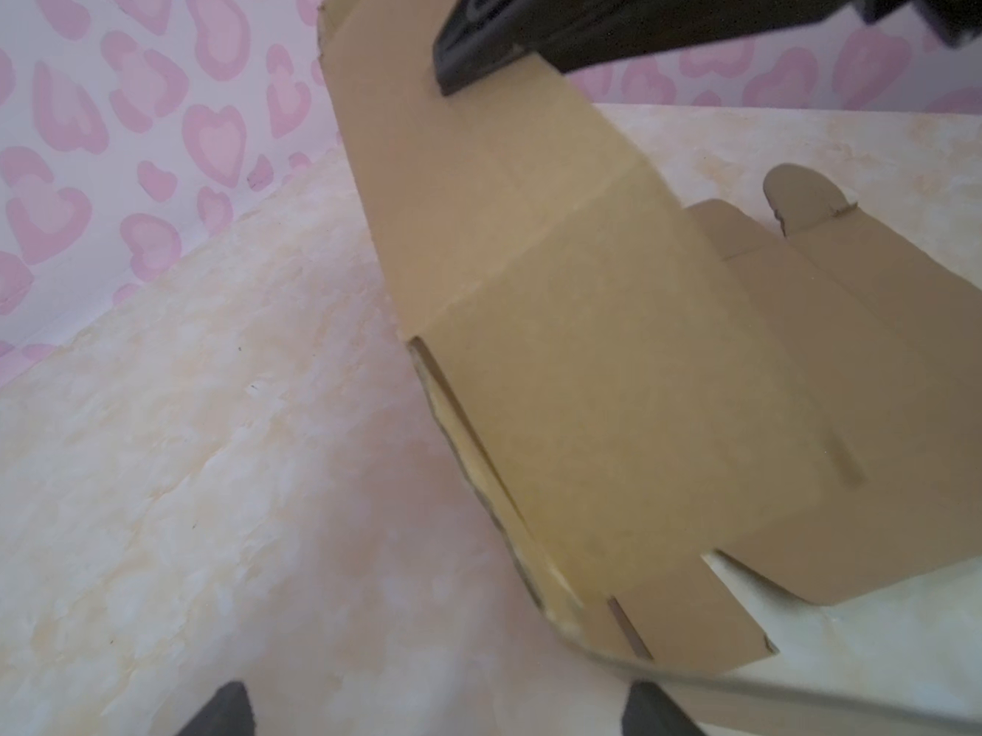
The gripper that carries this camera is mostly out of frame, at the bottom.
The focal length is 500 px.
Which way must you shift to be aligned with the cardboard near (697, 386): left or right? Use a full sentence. The cardboard is positioned to the gripper's right.
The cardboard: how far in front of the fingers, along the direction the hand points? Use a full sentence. For the fingertips to be even with the cardboard, the arm must advance 0.8 centimeters.
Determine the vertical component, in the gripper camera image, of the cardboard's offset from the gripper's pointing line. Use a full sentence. In tool coordinates, the vertical delta from the gripper's pointing axis to the cardboard is 5.9 centimeters up.
